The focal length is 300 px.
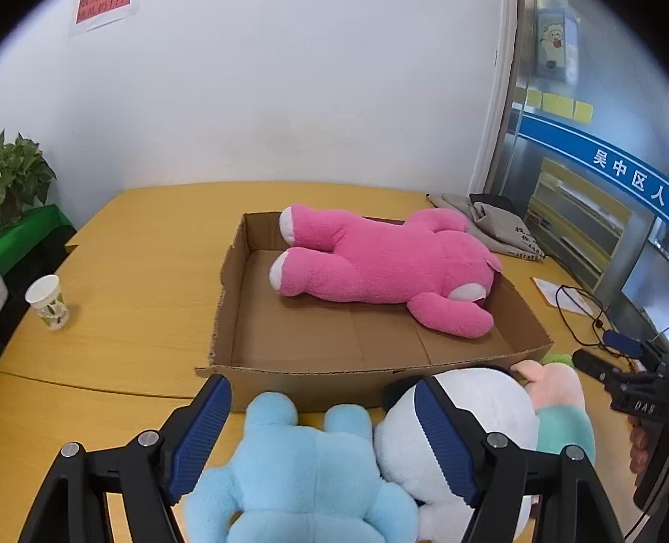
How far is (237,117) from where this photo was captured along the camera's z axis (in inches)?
29.79

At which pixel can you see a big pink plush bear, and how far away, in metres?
(383, 263), 0.415 metres

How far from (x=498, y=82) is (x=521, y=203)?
46.4cm

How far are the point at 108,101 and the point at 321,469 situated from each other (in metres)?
1.043

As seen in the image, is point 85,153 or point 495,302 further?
point 85,153

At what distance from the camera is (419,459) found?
0.185 meters

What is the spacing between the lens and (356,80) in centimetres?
75.7

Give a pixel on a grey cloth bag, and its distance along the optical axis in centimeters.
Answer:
[494,225], 74.4 centimeters

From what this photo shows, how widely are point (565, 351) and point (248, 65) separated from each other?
1030 millimetres

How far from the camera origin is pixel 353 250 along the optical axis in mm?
425

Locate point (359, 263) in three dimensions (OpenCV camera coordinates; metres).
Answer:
(0.034, -0.012, 0.415)

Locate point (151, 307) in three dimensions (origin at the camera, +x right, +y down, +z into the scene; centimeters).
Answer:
(-28.2, 5.0, 39.5)

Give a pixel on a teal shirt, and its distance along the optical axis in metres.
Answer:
(562, 408), 0.225 metres

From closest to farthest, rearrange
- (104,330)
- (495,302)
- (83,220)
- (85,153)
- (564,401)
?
(564,401), (104,330), (495,302), (85,153), (83,220)

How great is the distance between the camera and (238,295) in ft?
1.336

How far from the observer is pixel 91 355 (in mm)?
295

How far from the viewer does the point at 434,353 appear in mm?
388

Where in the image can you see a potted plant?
(12, 181)

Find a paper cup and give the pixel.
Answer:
(48, 302)

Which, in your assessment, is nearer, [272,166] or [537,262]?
[537,262]

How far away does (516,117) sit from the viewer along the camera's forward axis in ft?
2.799

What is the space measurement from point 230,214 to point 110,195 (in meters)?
0.531

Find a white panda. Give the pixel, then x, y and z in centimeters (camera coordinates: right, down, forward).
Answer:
(497, 402), at (13.5, 10.4, 19.9)
